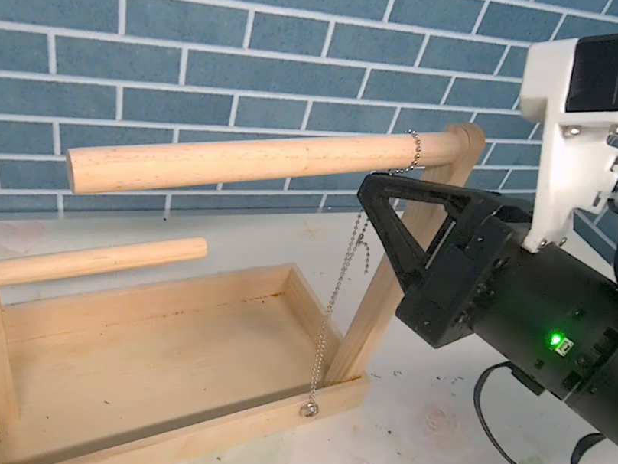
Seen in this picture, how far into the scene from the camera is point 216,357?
456 mm

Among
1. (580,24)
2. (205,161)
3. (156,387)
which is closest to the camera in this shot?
(205,161)

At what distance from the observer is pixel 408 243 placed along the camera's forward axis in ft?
0.916

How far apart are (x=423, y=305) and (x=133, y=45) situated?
1.260ft

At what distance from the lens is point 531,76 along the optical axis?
249mm

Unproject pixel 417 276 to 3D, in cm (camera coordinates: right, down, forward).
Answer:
(5.4, 2.3, 26.9)

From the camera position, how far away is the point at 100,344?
42.7cm

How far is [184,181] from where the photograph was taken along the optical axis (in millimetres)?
214

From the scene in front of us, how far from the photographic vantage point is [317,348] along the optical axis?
48.8 cm

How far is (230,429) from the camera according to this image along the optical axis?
37.5cm

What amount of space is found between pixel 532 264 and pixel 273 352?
0.955 ft

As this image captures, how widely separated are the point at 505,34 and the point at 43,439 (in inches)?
25.69

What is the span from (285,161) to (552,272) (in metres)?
0.128

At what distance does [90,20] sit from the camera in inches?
18.17

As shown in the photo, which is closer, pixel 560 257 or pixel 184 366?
pixel 560 257

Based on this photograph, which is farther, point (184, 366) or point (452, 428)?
point (452, 428)

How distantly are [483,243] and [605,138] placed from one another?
2.83 inches

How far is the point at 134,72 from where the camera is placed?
50.7 cm

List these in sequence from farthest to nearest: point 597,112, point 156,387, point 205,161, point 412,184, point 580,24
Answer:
point 580,24, point 156,387, point 412,184, point 597,112, point 205,161

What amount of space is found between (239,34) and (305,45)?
0.079 m

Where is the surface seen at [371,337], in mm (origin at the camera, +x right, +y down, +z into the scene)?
(48, 82, 413)

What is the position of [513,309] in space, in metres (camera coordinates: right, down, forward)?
(0.089, 0.034, 0.235)

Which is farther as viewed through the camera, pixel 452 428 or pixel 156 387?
pixel 452 428
